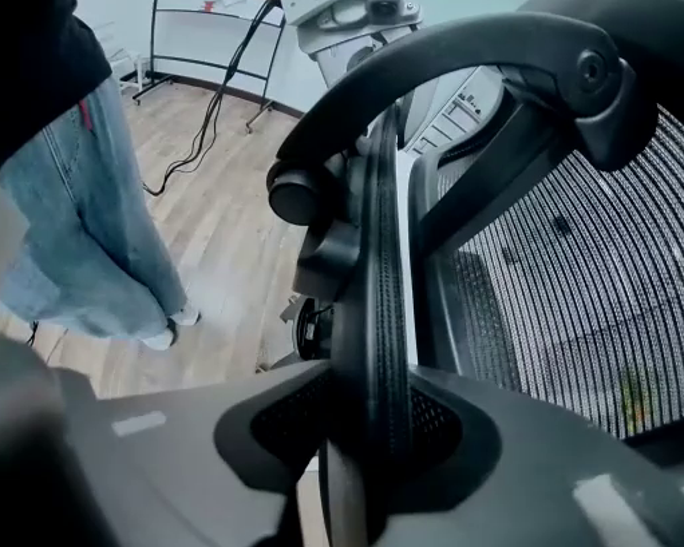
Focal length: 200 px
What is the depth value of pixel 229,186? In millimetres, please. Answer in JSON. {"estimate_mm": 1157}
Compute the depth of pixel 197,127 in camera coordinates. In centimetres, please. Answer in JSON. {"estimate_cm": 121.5}
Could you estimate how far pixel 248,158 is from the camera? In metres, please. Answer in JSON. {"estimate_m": 1.300}
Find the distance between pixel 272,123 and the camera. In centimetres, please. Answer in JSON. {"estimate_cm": 155.3}
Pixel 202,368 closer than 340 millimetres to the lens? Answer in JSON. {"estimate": false}
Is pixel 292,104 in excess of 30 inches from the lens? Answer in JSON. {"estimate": true}
